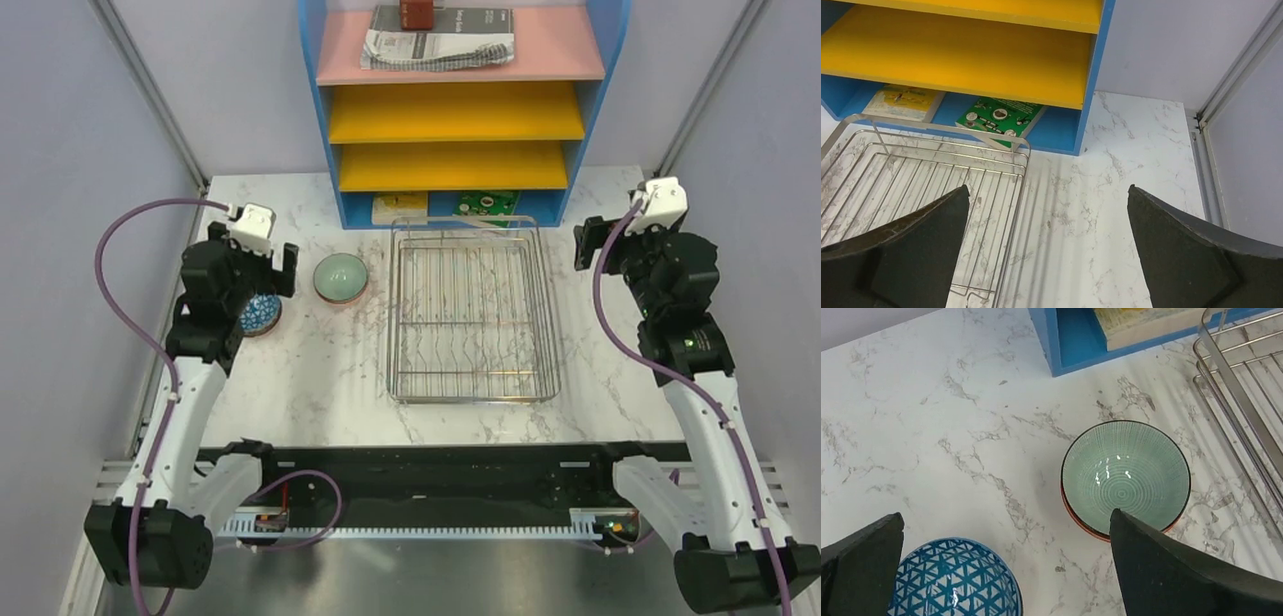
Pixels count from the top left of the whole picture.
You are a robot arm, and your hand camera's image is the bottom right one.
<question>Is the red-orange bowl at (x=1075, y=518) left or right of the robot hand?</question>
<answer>right</answer>
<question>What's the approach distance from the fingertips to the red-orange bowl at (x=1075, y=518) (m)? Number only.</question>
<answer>0.098</answer>
